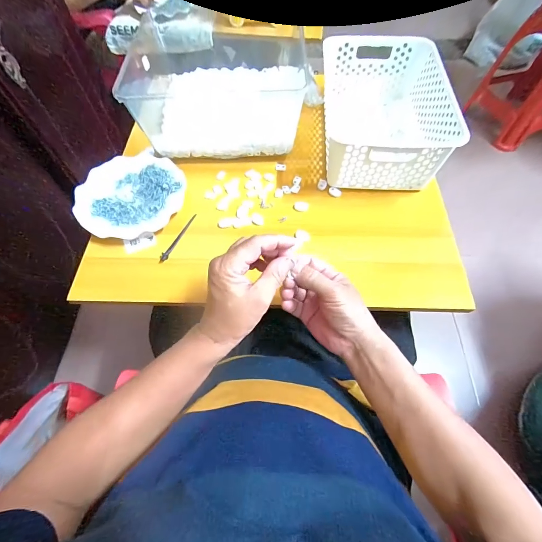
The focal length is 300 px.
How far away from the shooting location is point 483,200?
152.5 cm

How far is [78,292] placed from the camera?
0.454 m

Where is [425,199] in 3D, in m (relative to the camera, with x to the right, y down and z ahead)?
(0.262, -0.121, 0.514)

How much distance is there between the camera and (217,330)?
0.310 metres

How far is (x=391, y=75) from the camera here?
24.74 inches

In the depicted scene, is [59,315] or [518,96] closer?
[59,315]

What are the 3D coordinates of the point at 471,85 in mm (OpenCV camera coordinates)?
(1142, -1058, 1721)

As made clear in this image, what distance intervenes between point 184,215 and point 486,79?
1604 millimetres

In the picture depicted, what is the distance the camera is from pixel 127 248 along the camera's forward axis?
490 millimetres

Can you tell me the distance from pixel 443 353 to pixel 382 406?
2.515 ft

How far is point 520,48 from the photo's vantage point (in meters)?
1.543

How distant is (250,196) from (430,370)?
0.869 metres

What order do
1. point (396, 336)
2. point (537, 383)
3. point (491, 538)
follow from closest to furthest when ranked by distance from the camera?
point (491, 538) → point (396, 336) → point (537, 383)

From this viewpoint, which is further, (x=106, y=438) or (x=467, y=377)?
(x=467, y=377)

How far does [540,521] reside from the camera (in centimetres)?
26.5

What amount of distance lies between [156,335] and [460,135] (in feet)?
1.915

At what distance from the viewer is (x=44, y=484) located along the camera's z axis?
263 millimetres

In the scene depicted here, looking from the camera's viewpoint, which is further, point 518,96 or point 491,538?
point 518,96

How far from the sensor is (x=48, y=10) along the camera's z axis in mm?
760

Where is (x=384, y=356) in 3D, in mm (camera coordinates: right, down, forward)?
(122, 91, 324)

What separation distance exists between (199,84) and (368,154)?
424 mm

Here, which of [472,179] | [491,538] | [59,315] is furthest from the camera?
[472,179]

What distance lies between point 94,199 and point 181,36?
0.622 meters
